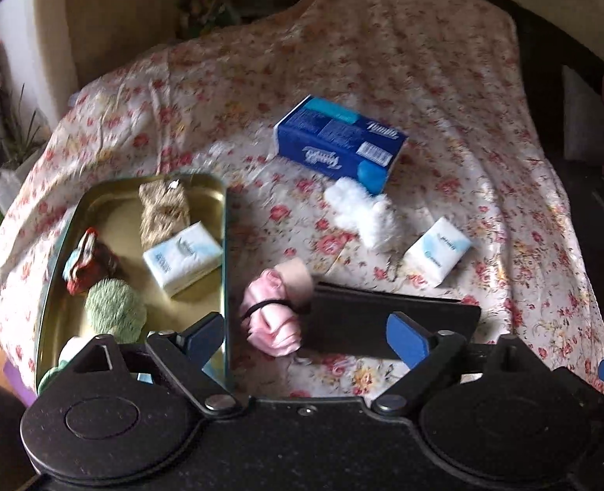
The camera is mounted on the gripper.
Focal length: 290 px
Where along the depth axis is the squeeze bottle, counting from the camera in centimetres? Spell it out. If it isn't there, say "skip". skip
